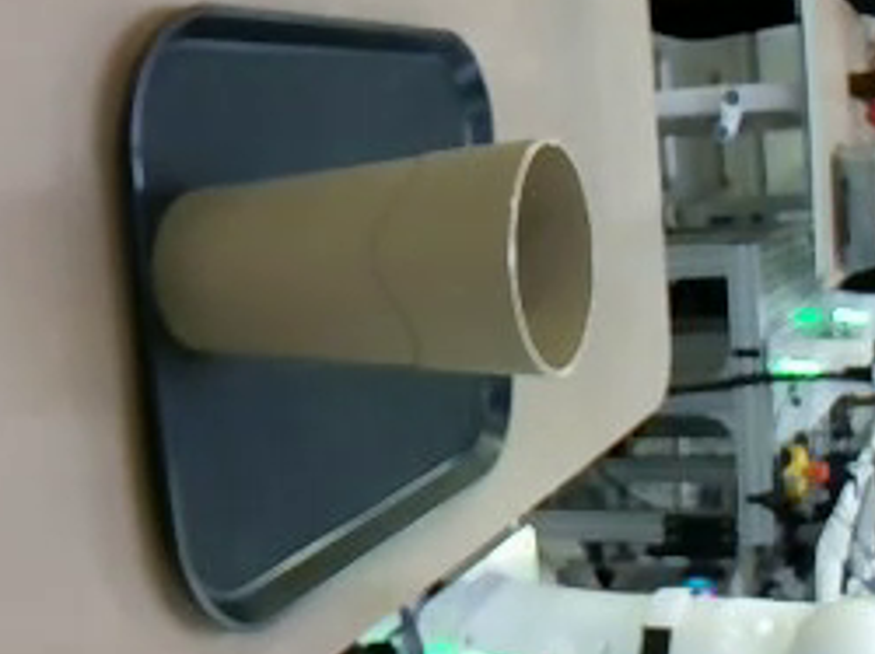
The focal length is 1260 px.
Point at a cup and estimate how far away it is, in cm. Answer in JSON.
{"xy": [446, 260], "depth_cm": 42.2}
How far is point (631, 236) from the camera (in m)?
1.077
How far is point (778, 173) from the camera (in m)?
3.234
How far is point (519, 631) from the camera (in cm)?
104.2
